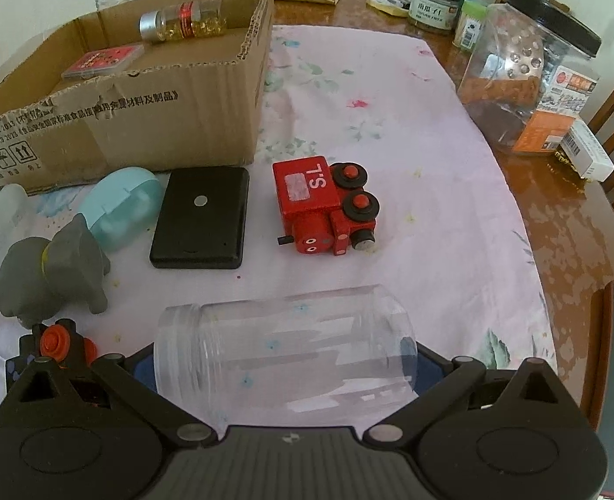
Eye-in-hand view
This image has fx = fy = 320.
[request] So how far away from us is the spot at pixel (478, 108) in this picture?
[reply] ~0.245 m
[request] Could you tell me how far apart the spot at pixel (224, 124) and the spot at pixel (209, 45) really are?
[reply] ~0.187 m
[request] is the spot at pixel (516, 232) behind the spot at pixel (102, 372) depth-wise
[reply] Yes
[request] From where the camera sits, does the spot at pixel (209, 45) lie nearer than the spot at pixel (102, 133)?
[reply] No
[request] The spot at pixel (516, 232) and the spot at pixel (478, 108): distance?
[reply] ~0.126 m
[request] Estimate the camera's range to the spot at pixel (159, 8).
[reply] ~0.267 m
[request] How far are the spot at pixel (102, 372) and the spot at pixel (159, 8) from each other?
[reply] ~0.385 m
